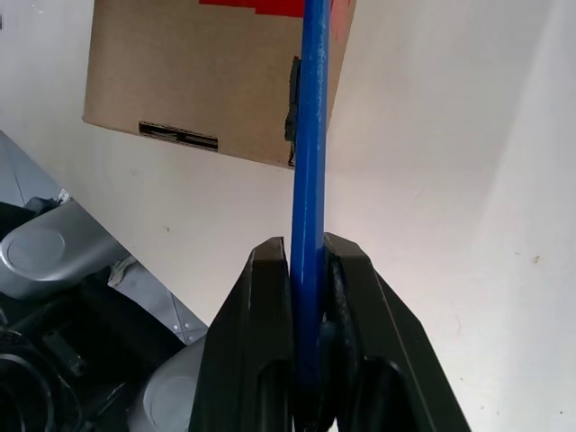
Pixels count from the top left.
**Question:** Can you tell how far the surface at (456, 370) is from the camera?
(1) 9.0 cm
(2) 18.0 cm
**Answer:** (2) 18.0 cm

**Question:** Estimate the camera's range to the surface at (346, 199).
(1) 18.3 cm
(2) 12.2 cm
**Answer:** (1) 18.3 cm

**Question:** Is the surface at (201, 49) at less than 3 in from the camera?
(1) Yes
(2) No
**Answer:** (2) No

